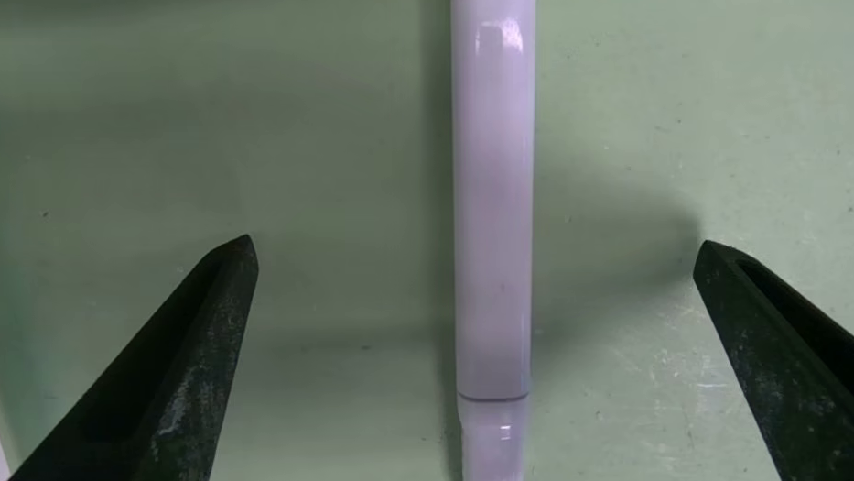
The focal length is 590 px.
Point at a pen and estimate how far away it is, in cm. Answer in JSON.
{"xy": [492, 246], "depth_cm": 11.6}
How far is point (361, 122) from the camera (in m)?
0.12
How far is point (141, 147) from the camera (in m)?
0.12
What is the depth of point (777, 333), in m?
0.09
